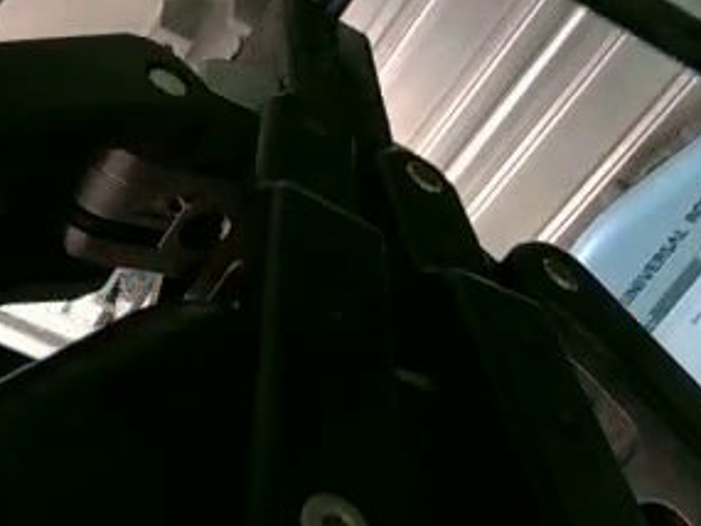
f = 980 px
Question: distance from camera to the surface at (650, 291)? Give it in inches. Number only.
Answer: 17.8

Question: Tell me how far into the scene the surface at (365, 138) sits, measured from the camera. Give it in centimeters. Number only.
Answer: 13.5

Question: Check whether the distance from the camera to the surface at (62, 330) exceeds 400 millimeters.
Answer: yep

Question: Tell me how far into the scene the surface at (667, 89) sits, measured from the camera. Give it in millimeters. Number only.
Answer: 434

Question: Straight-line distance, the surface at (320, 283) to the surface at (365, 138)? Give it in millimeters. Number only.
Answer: 47

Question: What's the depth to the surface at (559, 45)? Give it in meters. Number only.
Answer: 0.418

